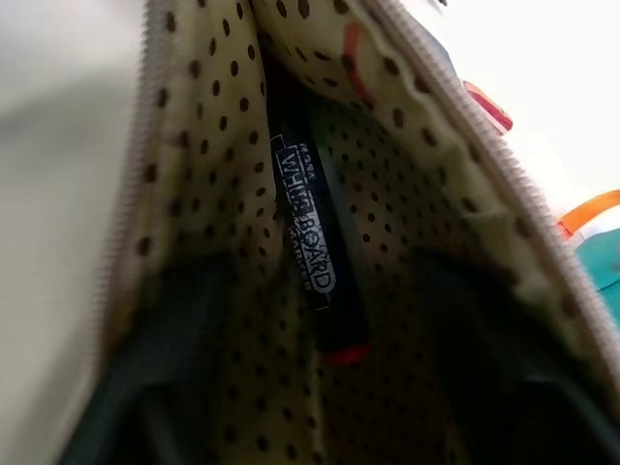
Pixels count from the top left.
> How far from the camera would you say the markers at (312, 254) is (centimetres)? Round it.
about 13 cm
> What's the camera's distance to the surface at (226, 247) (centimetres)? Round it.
about 10 cm
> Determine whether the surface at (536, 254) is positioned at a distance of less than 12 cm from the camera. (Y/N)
Y
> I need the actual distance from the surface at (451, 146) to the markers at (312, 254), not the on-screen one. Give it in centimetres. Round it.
about 7 cm
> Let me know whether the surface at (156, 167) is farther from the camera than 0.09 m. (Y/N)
N
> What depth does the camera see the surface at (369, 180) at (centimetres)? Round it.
about 13 cm
